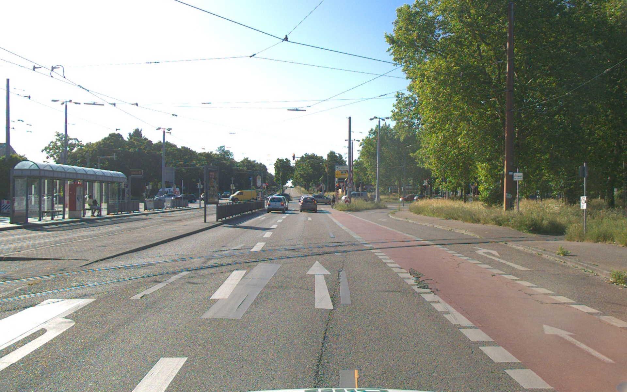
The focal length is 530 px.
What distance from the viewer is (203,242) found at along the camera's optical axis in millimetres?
16737

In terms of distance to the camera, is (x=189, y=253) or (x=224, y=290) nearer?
(x=224, y=290)

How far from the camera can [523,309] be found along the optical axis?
7.26 m

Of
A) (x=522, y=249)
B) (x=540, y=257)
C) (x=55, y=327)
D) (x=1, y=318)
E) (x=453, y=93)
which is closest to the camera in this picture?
(x=55, y=327)

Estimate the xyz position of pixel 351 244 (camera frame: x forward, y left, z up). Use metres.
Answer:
(16.49, -1.02, -1.53)

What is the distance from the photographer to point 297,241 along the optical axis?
17.2 meters

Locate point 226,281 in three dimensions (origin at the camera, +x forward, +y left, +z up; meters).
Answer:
(9.18, 1.61, -1.47)

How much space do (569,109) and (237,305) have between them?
95.1 ft

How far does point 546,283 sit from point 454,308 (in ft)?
10.6

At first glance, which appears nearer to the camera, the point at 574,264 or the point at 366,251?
the point at 574,264

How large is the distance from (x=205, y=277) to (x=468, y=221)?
21.6 metres

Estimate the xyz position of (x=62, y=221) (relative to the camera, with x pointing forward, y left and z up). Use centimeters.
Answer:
(2755, 1340, -142)

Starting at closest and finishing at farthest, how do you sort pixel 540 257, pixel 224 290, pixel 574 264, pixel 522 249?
pixel 224 290
pixel 574 264
pixel 540 257
pixel 522 249

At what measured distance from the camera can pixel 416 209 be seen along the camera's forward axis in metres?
44.2

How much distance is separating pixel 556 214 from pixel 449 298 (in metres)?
16.9

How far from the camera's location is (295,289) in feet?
28.0

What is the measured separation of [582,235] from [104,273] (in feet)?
49.3

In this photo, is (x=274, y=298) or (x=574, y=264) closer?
(x=274, y=298)

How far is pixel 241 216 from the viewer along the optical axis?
36054mm

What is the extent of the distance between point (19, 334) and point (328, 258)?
765 centimetres

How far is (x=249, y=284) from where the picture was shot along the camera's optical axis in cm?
890

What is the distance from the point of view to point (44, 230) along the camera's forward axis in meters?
22.1

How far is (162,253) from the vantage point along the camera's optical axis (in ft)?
44.3
